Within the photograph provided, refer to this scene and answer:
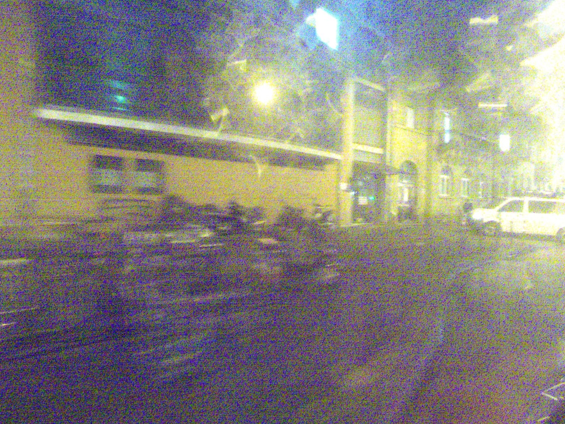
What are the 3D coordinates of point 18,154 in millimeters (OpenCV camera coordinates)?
(-6636, -1395, 8918)

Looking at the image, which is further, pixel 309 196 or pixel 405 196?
pixel 405 196

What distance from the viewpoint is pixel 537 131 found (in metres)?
38.9

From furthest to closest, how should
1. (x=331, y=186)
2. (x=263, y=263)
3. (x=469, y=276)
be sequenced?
(x=331, y=186), (x=469, y=276), (x=263, y=263)

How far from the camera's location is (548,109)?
4116 centimetres

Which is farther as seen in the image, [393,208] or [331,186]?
[393,208]

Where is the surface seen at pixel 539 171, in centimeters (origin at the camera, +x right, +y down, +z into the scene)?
(2515, -382, 3939)

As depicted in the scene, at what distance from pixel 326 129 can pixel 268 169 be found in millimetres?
3300

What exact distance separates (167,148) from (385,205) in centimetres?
1306

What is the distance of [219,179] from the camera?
43.3ft

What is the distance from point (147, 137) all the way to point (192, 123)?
4.84 feet

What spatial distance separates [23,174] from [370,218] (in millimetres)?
16446

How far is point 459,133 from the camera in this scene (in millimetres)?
25737

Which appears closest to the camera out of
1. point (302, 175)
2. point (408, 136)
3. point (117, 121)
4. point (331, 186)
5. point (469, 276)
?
point (469, 276)

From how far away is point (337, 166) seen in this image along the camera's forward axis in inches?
700

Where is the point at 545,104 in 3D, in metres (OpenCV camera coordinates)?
(26.38, -10.47, 40.31)

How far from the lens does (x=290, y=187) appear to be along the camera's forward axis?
1566 centimetres

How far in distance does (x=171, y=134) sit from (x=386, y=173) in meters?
13.0

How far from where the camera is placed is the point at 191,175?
12.4 metres

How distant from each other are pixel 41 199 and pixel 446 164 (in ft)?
74.7

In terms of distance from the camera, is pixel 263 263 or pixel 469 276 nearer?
pixel 263 263

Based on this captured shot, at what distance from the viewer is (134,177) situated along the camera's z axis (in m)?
11.1

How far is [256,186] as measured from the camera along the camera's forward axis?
14.4 metres
